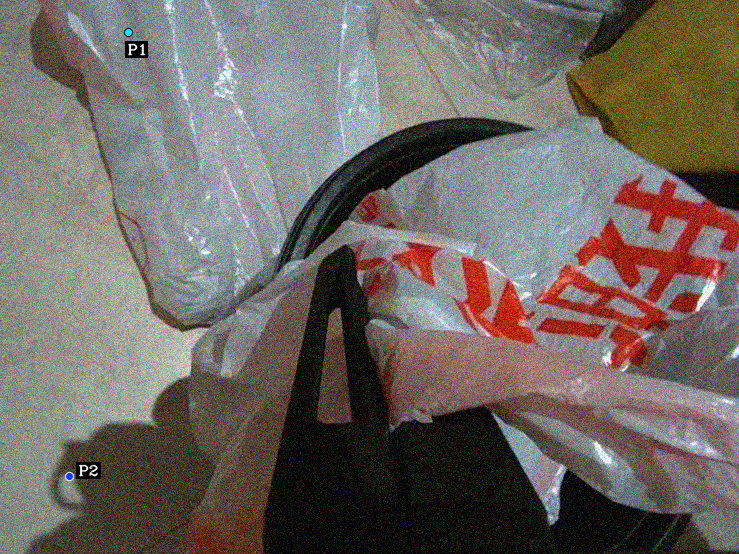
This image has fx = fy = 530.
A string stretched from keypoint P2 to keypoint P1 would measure 0.363 m.
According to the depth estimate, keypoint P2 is 0.417 m from the camera.
